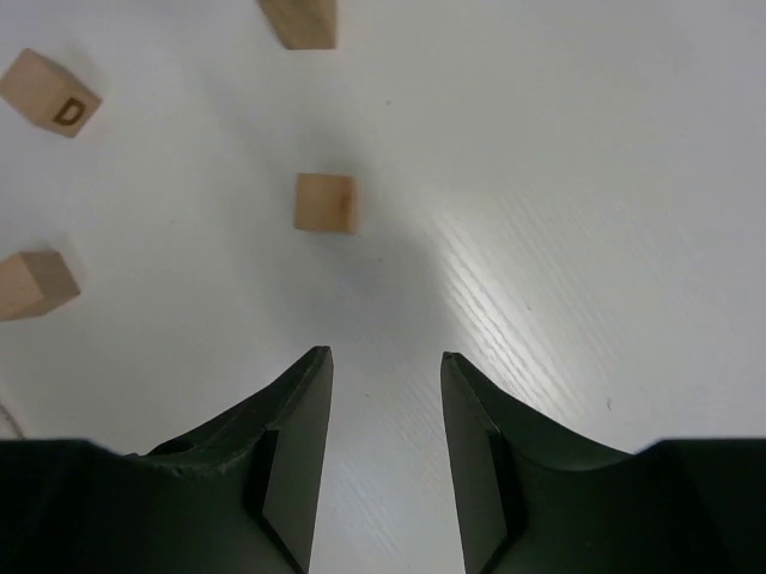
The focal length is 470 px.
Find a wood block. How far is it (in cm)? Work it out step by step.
Location: (38, 284)
Endpoints: (34, 252), (41, 315)
Apparent size = √((41 - 34)² + (315 - 252)²) = 63 px
True size ≈ 3.8 cm
Distance from the camera = focal length · true size / apparent size = 470 · 3.8 / 63 = 28.3 cm
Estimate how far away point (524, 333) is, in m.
0.276
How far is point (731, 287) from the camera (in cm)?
26.8
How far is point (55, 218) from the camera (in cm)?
28.5
